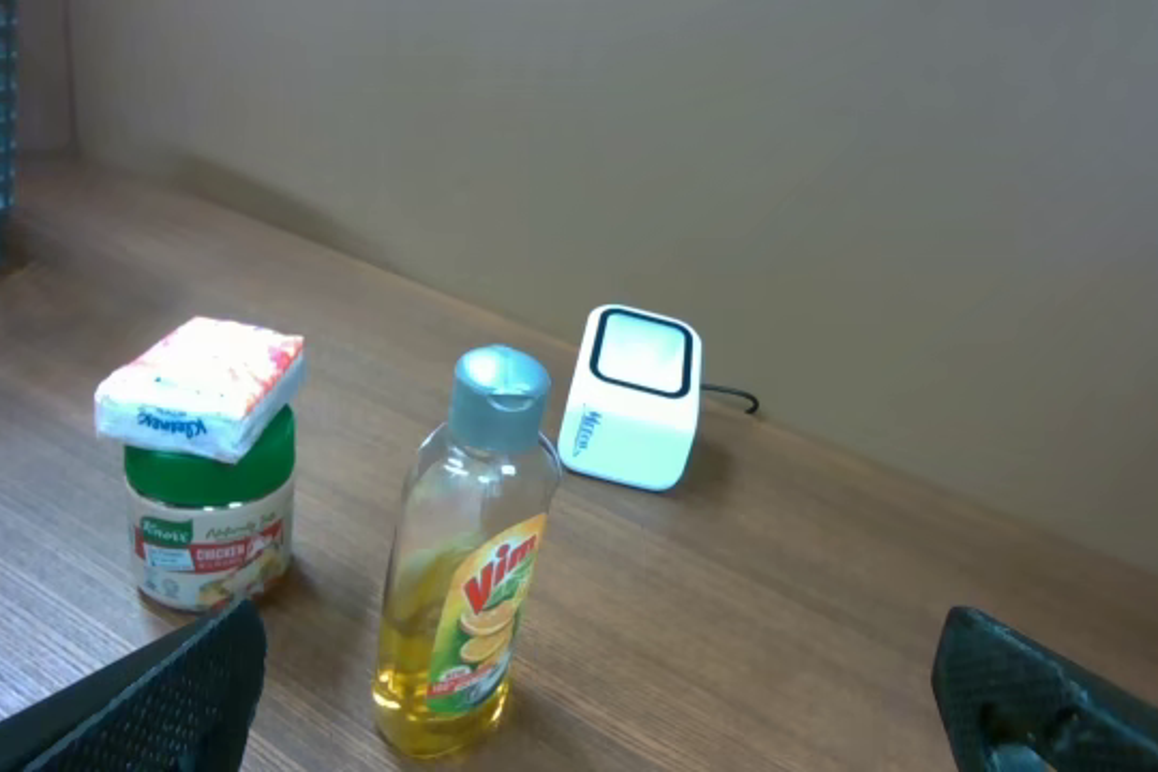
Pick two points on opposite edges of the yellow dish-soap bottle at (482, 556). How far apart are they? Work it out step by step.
Physical span ≈ 4.8 cm
Edges: (397, 535), (532, 569)
Span in the image = √((532 - 397)² + (569 - 535)²) = 139 px
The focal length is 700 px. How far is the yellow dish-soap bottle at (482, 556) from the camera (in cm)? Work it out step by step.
Distance = focal length · physical span / span in the image = 700 · 4.8 / 139 = 24.2 cm
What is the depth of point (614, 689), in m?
0.32
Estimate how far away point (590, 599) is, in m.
0.38
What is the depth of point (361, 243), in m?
0.77
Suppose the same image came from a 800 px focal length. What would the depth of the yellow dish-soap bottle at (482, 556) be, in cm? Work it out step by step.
Distance = focal length · physical span / span in the image = 800 · 4.8 / 139 = 27.6 cm
